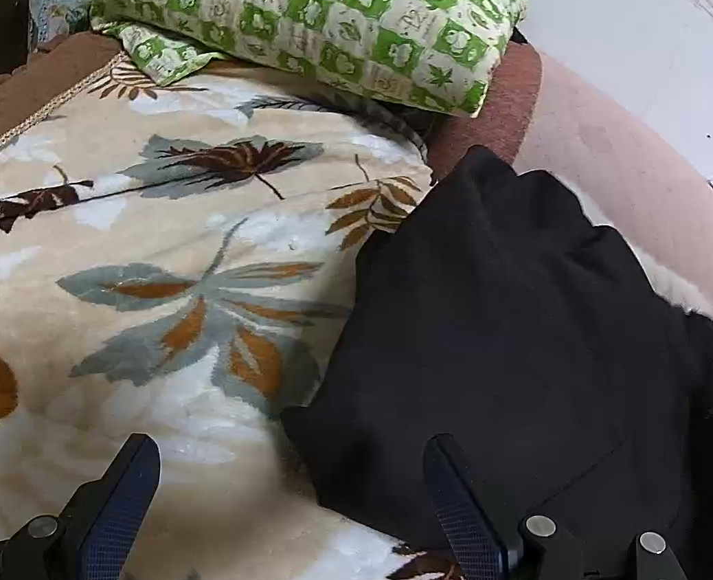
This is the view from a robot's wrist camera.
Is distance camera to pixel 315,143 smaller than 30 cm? no
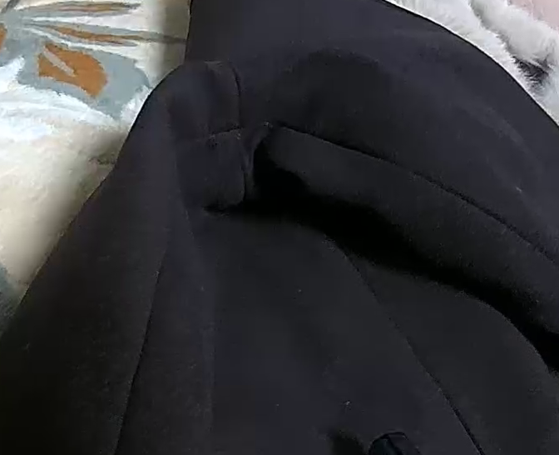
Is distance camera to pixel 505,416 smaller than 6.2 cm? no
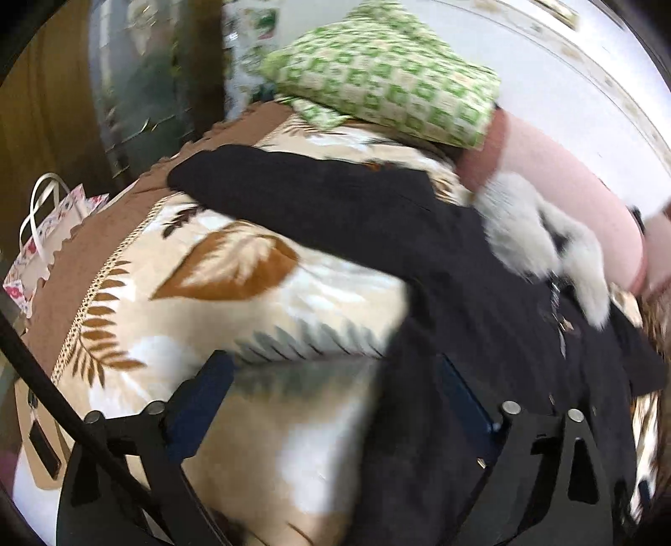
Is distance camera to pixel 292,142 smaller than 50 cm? yes
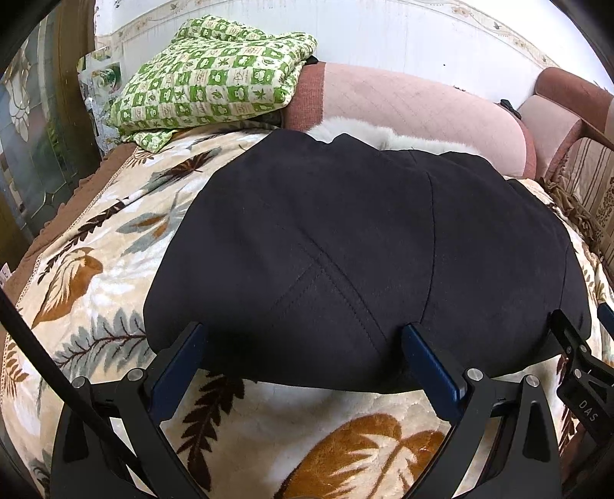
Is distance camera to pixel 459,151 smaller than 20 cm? no
